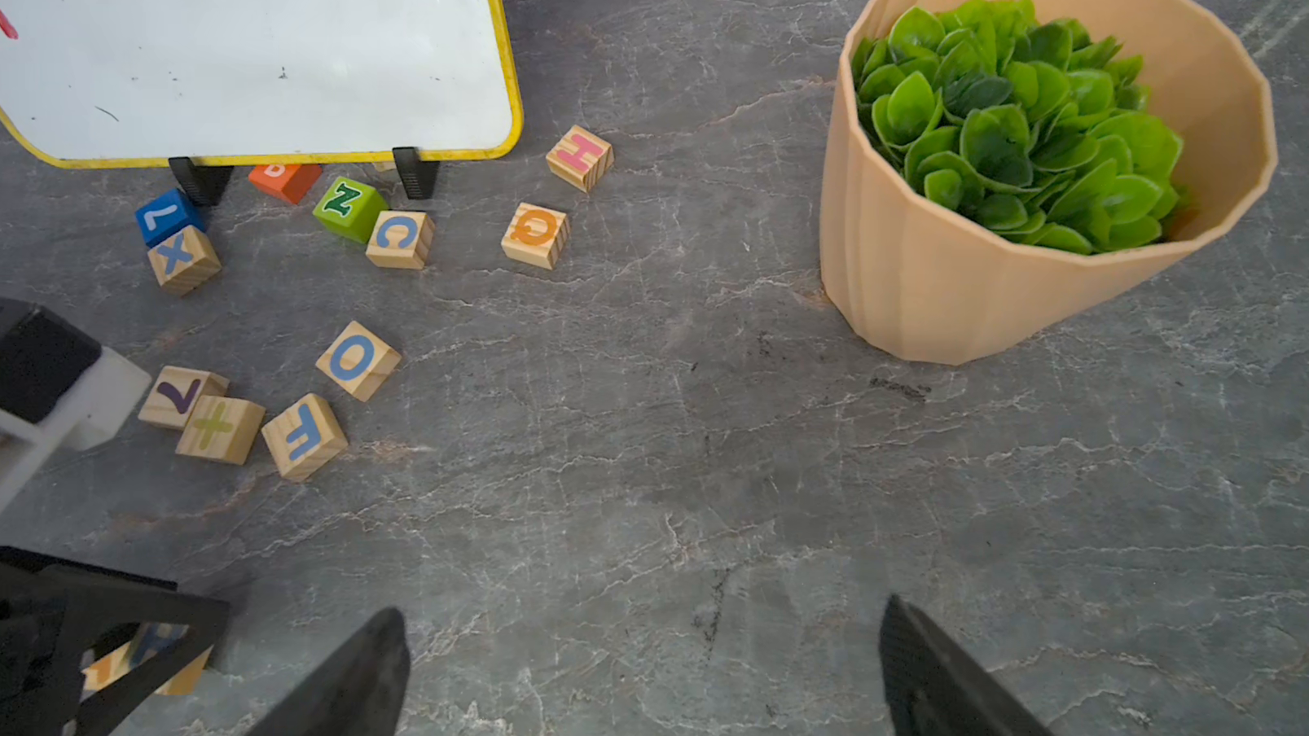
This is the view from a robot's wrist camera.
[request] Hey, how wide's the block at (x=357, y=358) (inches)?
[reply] roughly 1.3 in
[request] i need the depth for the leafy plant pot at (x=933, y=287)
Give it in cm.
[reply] roughly 20.2 cm
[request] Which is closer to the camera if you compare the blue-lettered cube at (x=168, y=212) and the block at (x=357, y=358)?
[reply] the block
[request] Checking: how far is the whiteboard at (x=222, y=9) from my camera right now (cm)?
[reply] roughly 29.4 cm
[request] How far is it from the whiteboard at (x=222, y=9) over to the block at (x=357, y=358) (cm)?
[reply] roughly 19.0 cm
